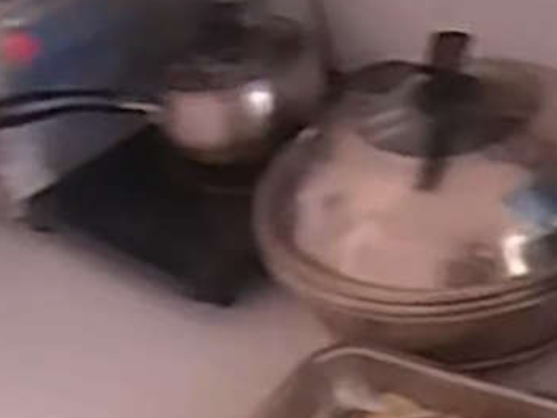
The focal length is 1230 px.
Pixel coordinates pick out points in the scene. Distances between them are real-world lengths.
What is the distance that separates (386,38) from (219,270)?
0.345 metres

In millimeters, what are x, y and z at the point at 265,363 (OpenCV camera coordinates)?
(-10, 139, 1139)

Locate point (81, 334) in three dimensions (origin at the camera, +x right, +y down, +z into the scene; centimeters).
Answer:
(-17.6, 11.5, 118.4)

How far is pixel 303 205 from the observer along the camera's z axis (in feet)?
3.419

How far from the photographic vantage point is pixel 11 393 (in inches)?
44.51

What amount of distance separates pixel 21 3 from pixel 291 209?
358mm

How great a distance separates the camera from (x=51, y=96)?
1274mm

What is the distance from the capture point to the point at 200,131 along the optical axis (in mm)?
1251

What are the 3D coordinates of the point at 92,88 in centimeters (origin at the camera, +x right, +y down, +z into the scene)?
(-18.7, -12.5, 133.4)

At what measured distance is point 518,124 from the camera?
98.8cm

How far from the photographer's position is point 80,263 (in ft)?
4.196

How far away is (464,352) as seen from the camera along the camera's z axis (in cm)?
98.7

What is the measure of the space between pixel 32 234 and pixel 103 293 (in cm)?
13.5

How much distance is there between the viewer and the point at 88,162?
1311 mm

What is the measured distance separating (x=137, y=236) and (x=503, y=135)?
434mm

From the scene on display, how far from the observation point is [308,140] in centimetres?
110.2
